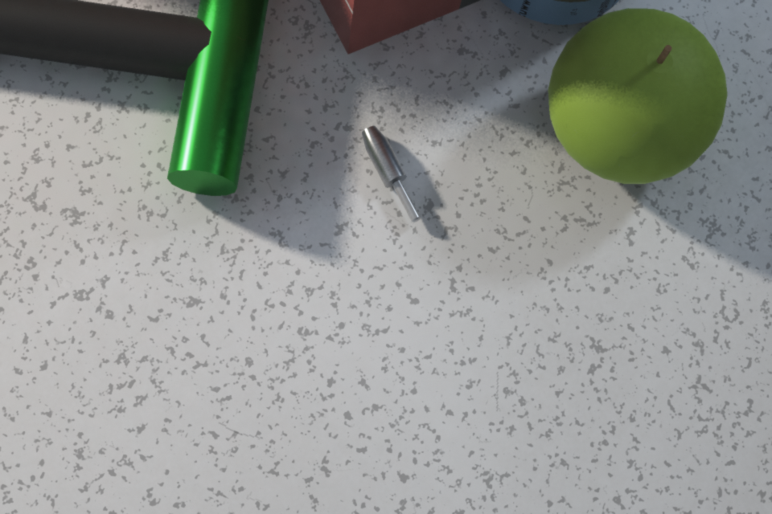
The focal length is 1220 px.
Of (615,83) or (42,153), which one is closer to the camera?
(615,83)

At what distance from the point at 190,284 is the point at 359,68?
113 millimetres

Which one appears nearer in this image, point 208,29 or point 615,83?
point 615,83

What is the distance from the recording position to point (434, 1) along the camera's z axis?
19.40 inches

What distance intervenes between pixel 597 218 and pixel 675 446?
3.71 inches

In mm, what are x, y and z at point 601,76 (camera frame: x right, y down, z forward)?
(78, -66, 445)

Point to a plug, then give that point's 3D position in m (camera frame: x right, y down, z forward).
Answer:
[388, 167], at (0.001, -0.035, 0.479)

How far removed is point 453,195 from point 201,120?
4.08 inches

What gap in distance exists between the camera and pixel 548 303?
0.48 meters

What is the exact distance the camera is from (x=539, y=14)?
501 mm

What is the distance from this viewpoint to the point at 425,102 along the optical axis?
499 millimetres

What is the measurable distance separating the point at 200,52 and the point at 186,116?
0.03 meters

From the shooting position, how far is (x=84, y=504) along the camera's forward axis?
44.2cm

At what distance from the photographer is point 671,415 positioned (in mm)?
469

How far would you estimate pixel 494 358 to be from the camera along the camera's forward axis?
0.47 m

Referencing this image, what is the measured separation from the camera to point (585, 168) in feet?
1.56

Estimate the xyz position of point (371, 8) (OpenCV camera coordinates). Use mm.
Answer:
(-6, -96, 472)

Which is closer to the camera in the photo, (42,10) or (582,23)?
(42,10)
